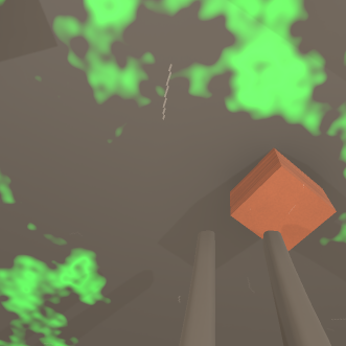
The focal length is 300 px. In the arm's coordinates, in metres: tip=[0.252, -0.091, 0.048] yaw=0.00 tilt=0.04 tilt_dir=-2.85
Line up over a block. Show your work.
Block: at (279, 200)
Spot straight below the gripper: (236, 198)
Gap right in the image ≈ 0.016 m
Gap up in the image ≈ 0.011 m
Image right, in the arm's axes = (cos(yaw), sin(yaw)) = (cos(0.00), sin(0.00)) = (1.000, 0.000)
Image up, in the arm's axes = (-sin(yaw), cos(yaw)) = (0.000, 1.000)
Move = gap right × image right + gap up × image up = 0.016 × (1.000, 0.000) + 0.011 × (0.000, 1.000) = (0.016, 0.011) m
New position = tip + move = (0.252, -0.091) + (0.016, 0.011) = (0.268, -0.080) m
Distance to move = √(0.016² + 0.011²) = 0.019 m
Already lined up (within 0.02 m)? 0.019 < 0.02, so yes
